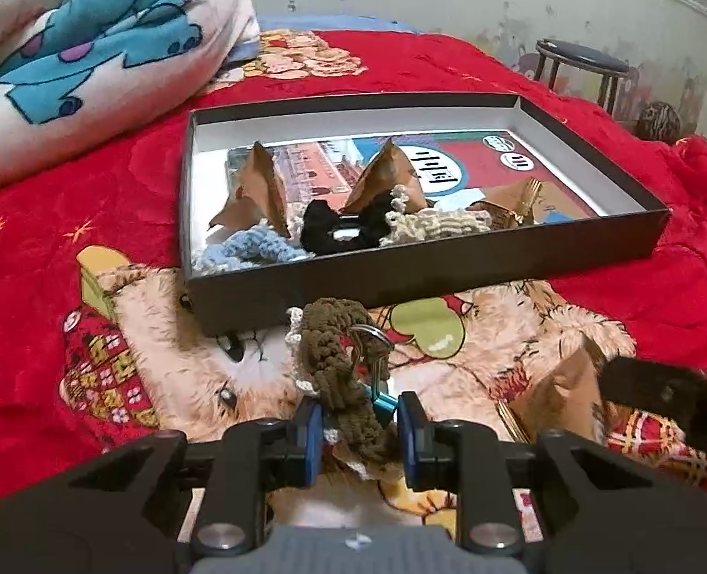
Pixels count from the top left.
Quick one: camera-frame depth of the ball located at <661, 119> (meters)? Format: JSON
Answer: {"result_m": 1.814}
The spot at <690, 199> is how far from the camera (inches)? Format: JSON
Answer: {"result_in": 14.6}
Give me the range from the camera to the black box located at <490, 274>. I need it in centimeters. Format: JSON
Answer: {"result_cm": 25.7}
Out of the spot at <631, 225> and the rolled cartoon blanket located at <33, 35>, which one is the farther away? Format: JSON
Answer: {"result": "rolled cartoon blanket located at <33, 35>"}
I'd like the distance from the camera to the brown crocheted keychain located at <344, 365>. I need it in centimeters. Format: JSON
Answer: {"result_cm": 14.2}
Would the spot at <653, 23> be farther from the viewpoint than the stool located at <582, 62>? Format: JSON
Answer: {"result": true}
